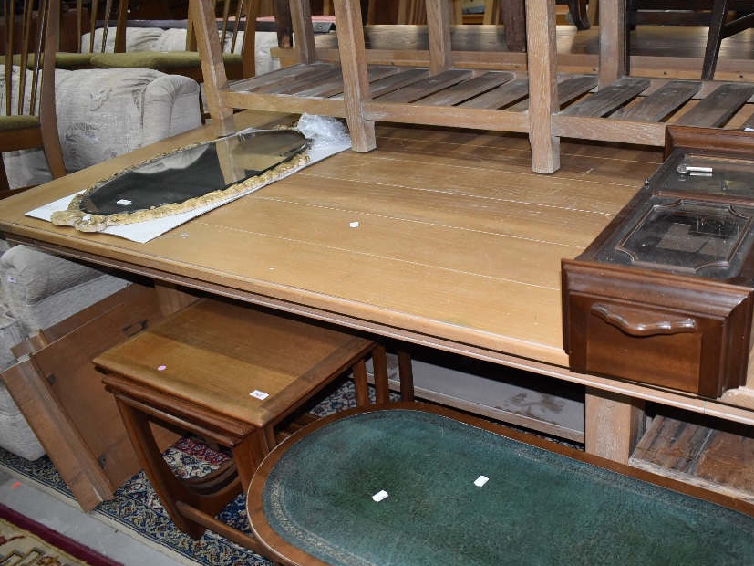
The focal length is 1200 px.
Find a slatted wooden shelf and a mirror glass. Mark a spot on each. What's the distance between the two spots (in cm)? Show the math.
Slatted wooden shelf: at (512, 99), depth ≈ 283.5 cm
Mirror glass: at (193, 172), depth ≈ 290.6 cm
Offset in the image plane ≈ 78.5 cm
Depth offset = 290.6 − 283.5 = 7.1 cm
Straight-line distance = √(offset in the image plane² + depth offset²) = √(78.5² + 7.1²) = 78.8 cm
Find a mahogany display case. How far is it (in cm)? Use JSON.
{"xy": [693, 261], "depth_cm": 196.2}
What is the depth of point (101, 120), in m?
3.69
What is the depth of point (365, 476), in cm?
234.3
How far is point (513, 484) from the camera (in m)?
2.30
